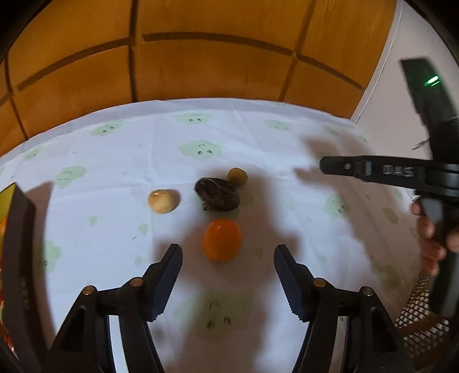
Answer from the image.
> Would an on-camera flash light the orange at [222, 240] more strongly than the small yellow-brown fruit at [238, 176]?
yes
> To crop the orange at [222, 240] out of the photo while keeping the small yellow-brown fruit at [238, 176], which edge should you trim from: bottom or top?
bottom
